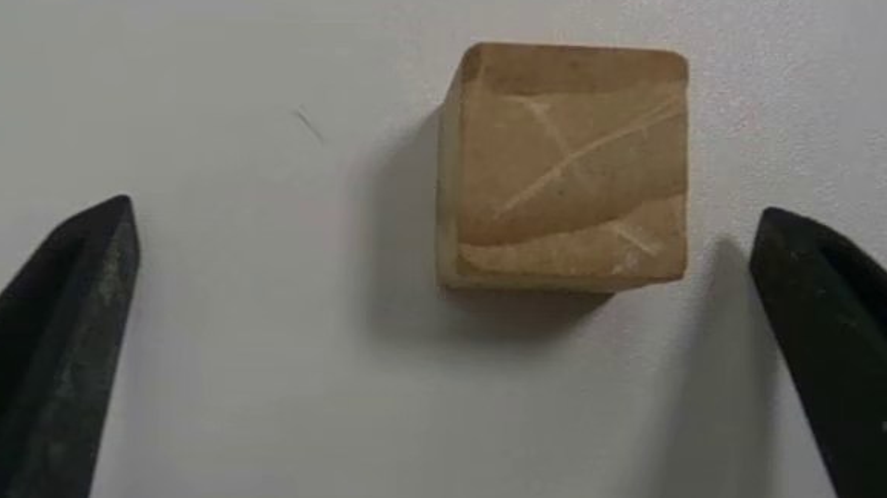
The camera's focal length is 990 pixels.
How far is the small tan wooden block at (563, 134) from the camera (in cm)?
10.6
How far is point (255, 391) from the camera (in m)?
0.13
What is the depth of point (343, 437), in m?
0.13
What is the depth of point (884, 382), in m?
0.09
